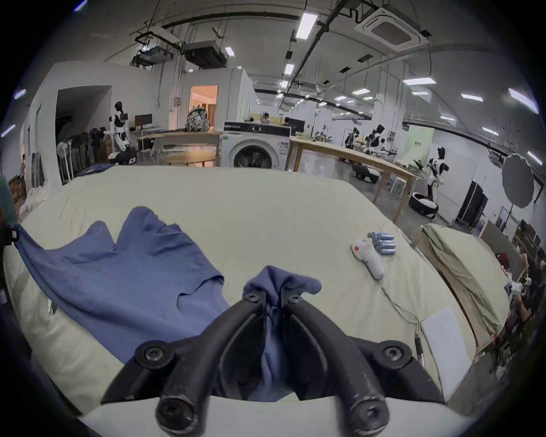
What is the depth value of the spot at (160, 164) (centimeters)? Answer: approx. 157.5 centimeters
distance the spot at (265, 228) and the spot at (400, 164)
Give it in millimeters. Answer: approx. 4966 millimeters
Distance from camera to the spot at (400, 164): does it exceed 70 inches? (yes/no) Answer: yes
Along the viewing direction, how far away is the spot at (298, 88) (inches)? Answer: approx. 250.8 inches
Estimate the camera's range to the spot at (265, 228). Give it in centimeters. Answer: approx. 44.4 centimeters
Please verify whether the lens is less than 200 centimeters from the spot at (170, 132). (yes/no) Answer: yes
